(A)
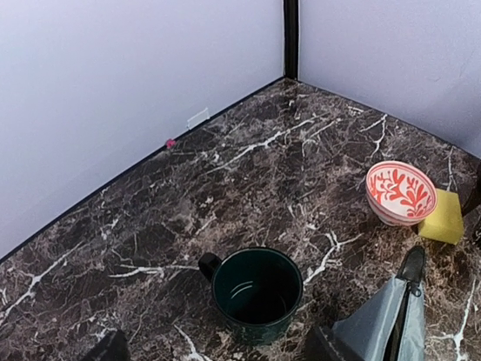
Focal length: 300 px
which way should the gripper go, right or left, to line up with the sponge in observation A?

right

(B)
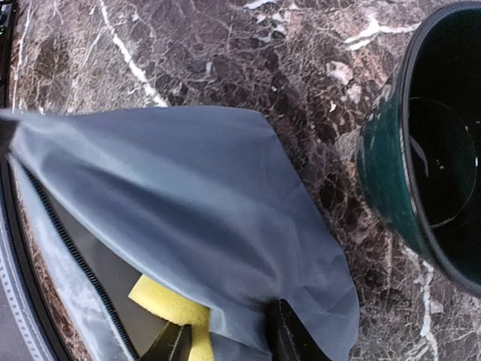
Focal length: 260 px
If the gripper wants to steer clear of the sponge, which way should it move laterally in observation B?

right

